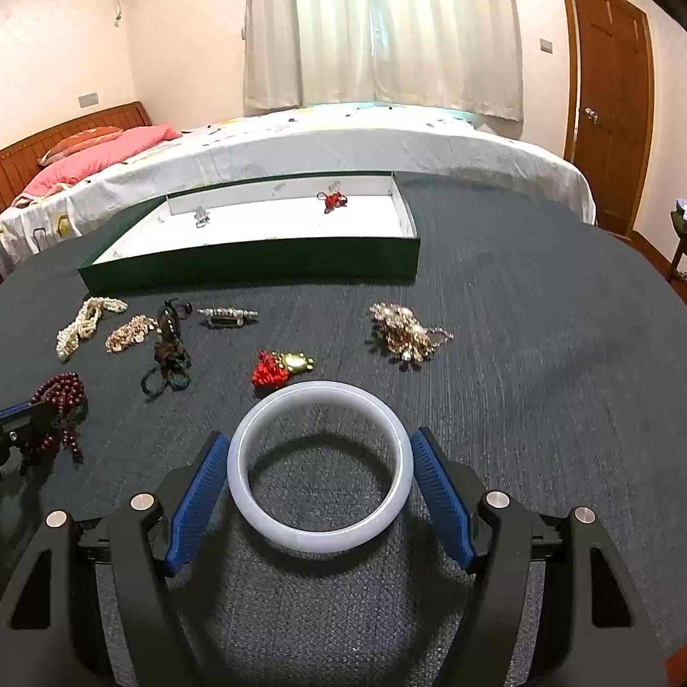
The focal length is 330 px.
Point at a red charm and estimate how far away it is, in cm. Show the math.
Pixel: (270, 373)
Endpoints: (255, 367), (289, 377)
Apparent size = √((289 − 255)² + (377 − 367)²) = 35 px
Physical size ≈ 2.0 cm
Depth = focal length × physical size / apparent size = 330 × 2.0 / 35 = 18.9 cm
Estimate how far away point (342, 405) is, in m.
0.129
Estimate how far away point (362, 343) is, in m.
0.196
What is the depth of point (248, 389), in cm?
17.7
